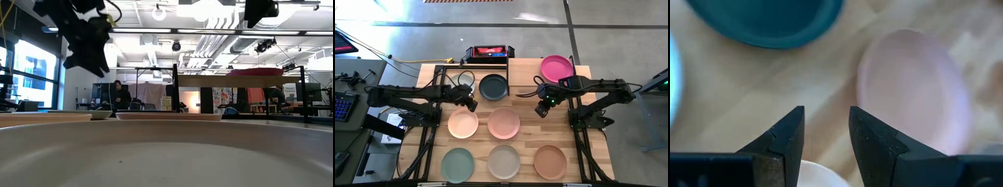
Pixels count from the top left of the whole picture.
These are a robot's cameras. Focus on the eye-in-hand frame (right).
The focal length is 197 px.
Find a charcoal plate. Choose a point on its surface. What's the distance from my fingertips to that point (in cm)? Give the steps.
Where the fingertips would meet: pixel (830, 115), depth ≈ 11.0 cm
Charcoal plate: pixel (762, 3), depth ≈ 23.7 cm
Ahead = object depth - fingertip depth = 23.7 - 11.0 = 12.7 cm
Right of the fingertips ≈ -6.9 cm
Down from the fingertips ≈ -11.3 cm
Total distance = sqrt(ahead^2 + right^2 + down^2) = sqrt(12.7^2 + (-6.9)^2 + (-11.3)^2) = 18.3 cm
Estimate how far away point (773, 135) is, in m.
0.070
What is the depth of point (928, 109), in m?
0.304
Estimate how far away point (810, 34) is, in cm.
23.8
